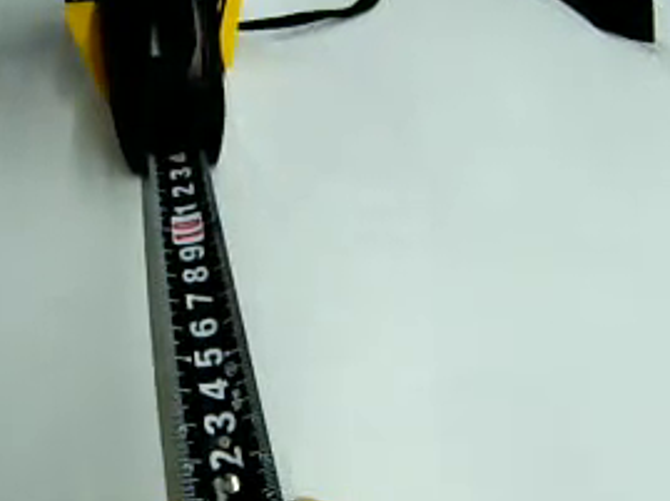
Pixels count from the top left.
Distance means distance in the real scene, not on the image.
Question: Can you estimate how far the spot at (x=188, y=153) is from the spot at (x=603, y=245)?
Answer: 180 mm

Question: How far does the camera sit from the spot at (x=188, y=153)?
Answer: 195 mm

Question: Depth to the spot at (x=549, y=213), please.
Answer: 219 mm

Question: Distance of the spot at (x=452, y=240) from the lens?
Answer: 200 mm

